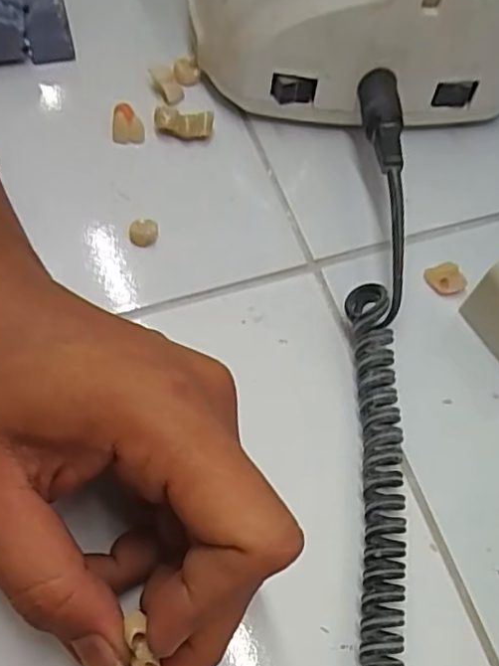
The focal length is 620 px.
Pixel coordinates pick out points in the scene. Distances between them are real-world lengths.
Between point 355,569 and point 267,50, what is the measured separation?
8.29 inches

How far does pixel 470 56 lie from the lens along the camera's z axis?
0.960ft

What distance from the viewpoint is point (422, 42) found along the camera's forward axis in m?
0.287

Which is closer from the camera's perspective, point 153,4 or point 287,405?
point 287,405

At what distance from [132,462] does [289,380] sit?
4.36 inches

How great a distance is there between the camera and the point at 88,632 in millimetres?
157

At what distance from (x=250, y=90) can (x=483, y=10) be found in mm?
95

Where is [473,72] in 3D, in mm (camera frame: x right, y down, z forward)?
(93, -102, 299)

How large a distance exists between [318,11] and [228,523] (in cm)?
21.4

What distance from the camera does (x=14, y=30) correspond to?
304mm

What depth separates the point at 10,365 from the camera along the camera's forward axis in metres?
0.163

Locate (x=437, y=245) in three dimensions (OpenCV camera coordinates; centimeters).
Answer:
(8.3, -3.3, 29.5)

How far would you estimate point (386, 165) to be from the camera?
0.274m

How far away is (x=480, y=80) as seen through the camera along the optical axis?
0.302m

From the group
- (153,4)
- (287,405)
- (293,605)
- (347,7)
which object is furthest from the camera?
(153,4)

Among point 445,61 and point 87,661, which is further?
point 445,61

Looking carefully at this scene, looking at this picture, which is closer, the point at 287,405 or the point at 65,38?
the point at 287,405

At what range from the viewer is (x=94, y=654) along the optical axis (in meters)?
0.157

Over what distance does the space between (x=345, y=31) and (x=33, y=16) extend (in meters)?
0.139

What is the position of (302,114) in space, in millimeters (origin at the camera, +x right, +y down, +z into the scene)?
(23, -90, 309)

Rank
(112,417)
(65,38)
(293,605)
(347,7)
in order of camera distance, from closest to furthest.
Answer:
1. (112,417)
2. (293,605)
3. (347,7)
4. (65,38)

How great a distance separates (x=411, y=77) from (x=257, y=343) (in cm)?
13.1

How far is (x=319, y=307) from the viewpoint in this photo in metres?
0.272
